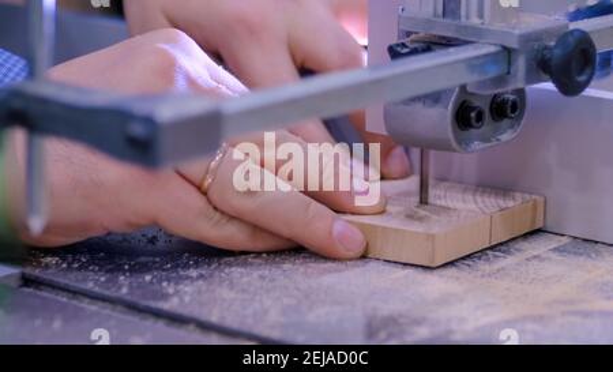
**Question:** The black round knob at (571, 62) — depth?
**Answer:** 77.7 cm.

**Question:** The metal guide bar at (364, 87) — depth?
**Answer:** 66.2 cm.

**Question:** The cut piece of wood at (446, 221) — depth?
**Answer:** 82.0 cm.

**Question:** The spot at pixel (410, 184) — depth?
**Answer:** 88.8 cm.

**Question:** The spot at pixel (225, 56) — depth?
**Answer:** 95.3 cm.

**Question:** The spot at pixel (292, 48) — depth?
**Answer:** 94.9 cm.

